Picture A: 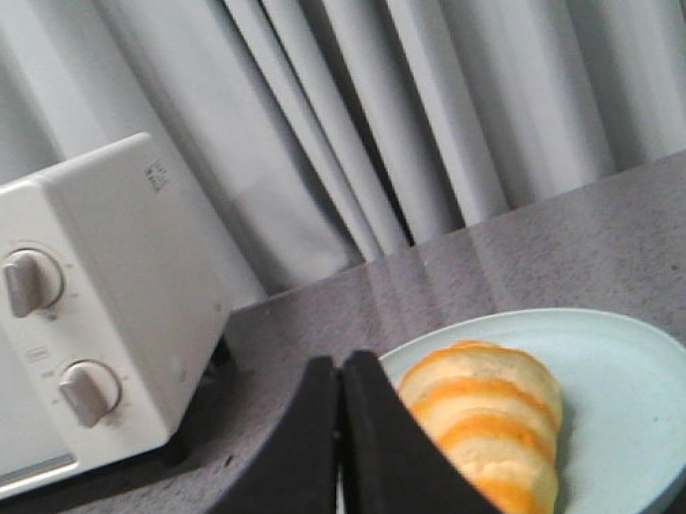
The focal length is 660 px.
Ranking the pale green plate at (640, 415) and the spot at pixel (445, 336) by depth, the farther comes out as the spot at pixel (445, 336).
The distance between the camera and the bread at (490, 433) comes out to 11.4 in.
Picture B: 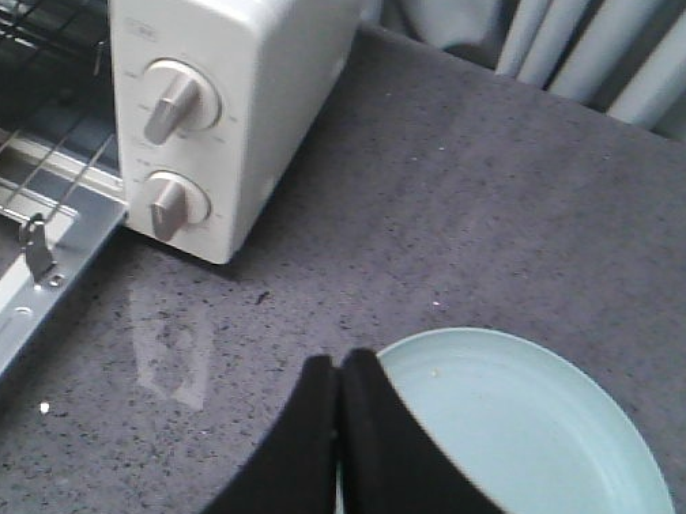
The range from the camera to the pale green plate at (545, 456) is 15.6 in.
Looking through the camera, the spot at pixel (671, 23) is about 21.4 in away.
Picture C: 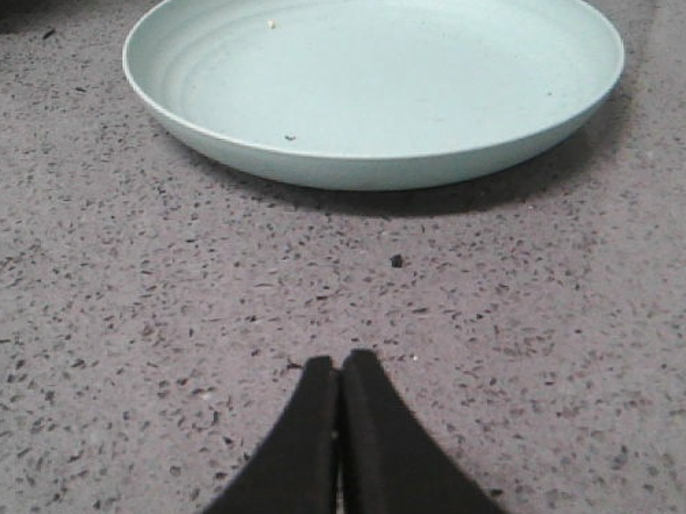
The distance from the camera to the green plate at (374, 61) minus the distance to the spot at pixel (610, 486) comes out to 6.2 in.
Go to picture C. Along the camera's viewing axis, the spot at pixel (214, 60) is 12.0 in out.
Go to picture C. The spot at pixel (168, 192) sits 9.3 in from the camera.
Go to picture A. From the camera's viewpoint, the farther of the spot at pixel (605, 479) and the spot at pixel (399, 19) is the spot at pixel (399, 19).
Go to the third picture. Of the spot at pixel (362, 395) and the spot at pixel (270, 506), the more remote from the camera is the spot at pixel (362, 395).
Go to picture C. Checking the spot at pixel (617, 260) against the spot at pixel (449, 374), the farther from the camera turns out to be the spot at pixel (617, 260).
